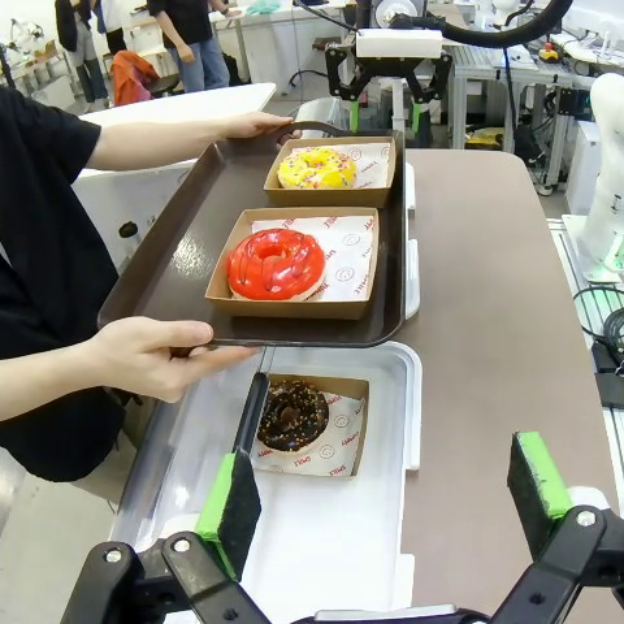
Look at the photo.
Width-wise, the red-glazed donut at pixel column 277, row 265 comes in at 89 mm.
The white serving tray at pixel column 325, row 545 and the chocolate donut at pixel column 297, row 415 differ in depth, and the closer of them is the white serving tray.
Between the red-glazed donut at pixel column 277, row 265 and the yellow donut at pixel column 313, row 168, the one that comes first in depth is the red-glazed donut.
